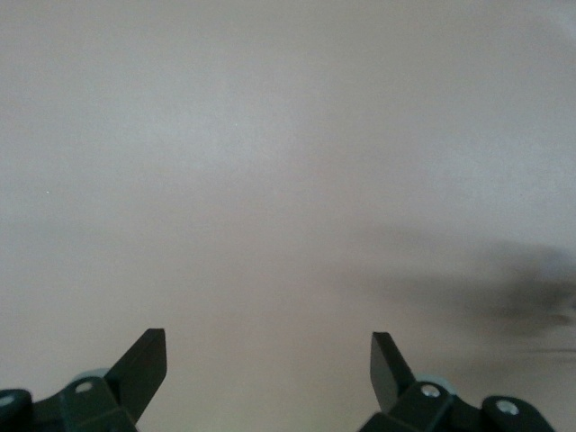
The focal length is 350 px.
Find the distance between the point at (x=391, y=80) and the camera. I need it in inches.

It's 23 in away.

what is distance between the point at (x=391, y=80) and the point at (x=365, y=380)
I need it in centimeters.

About 54 cm.

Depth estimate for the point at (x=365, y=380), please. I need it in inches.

The point at (x=365, y=380) sits about 25 in away.

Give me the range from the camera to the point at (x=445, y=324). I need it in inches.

Estimated at 25 in.

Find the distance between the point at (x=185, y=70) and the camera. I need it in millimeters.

It's about 613 mm away.

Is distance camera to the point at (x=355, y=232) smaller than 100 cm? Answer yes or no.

yes

